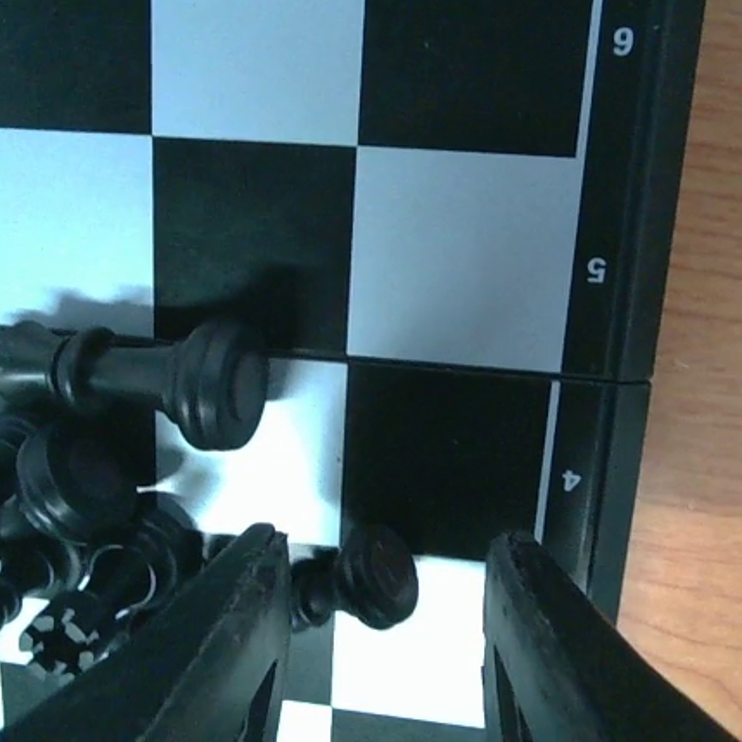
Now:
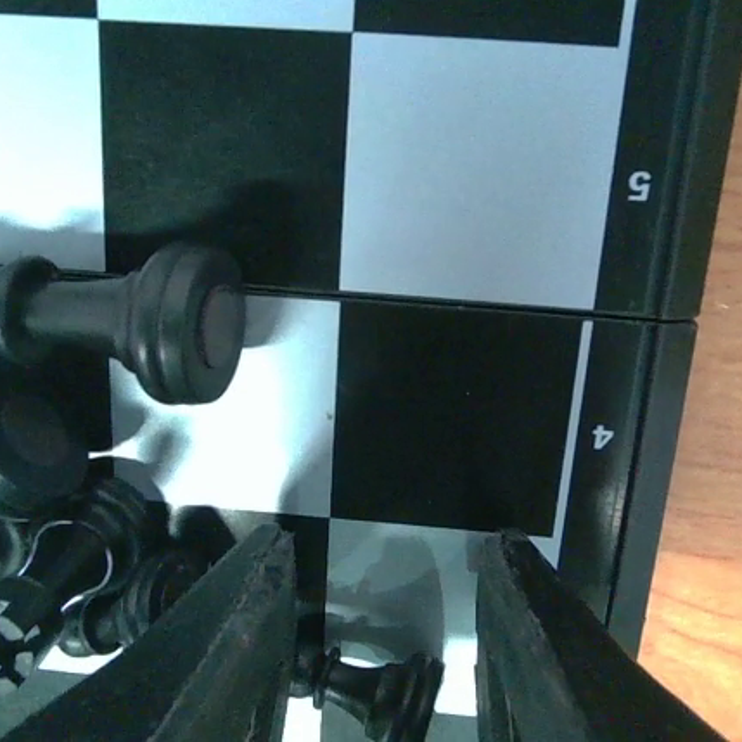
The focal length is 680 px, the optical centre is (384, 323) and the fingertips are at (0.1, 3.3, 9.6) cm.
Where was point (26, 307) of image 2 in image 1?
[92, 369]
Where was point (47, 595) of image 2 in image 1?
[102, 607]
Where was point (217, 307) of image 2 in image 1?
[245, 369]
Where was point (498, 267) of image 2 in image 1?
[480, 337]
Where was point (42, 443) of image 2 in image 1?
[101, 480]
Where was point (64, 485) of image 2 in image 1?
[118, 515]
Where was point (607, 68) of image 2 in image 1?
[567, 175]
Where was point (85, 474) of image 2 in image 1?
[134, 506]
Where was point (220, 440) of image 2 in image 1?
[247, 479]
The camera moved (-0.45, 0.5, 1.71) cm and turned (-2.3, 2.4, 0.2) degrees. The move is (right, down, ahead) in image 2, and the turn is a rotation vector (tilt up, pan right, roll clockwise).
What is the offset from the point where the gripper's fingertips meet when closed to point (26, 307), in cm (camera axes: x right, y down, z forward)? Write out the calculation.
In image 1: (92, 369)
Lens distortion: small
Without the rotation = (92, 369) rotated by (2.3, -2.4, -0.2) degrees = (58, 343)
Shift in y = 343 − 307 = 36 px
Pixels from centre = 343 − 323 = 20 px
Depth = (focal length × move down − pixels from centre × move ahead) ÷ shift = (680 × 0.5 − 20 × 1.71) ÷ 36 = (340 − 34.2) ÷ 36 = 305.8 ÷ 36 = 8.5 cm
Right of the camera = (x − centre x) × depth ÷ focal length = (26 − 384) × 8.5 ÷ 680 = -4.5 cm
Down from the camera = (y − centre y) × depth ÷ focal length = (307 − 323) × 8.5 ÷ 680 = -0.2 cm
From the fingertips = (right, down, depth) − fingertips = (-4.5, -0.2, 8.5) − (0.1, 3.3, 9.6) = (-4.6, -3.5, -1.1) cm
Between the fingers? no
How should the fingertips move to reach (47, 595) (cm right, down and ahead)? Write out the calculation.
In image 1: (102, 607)
Lens distortion: small
Without the rotation = (102, 607) rotated by (2.3, -2.4, -0.2) degrees = (74, 581)
Shift in x = 74 − 47 = 27 px
Pixels from centre = 74 − 384 = -310 px
Depth = (focal length × move right − pixels from centre × move ahead) ÷ shift = (680 × (-0.45) − (-310) × 1.71) ÷ 27 = (-306 − (-530.1)) ÷ 27 = 224.1 ÷ 27 = 8.3 cm
Right of the camera = (x − centre x) × depth ÷ focal length = (47 − 384) × 8.3 ÷ 680 = -4.1 cm
Down from the camera = (y − centre y) × depth ÷ focal length = (595 − 323) × 8.3 ÷ 680 = 3.3 cm
From the fingertips = (right, down, depth) − fingertips = (-4.1, 3.3, 8.3) − (0.1, 3.3, 9.6) = (-4.2, 0.0, -1.3) cm
Between the fingers? maybe
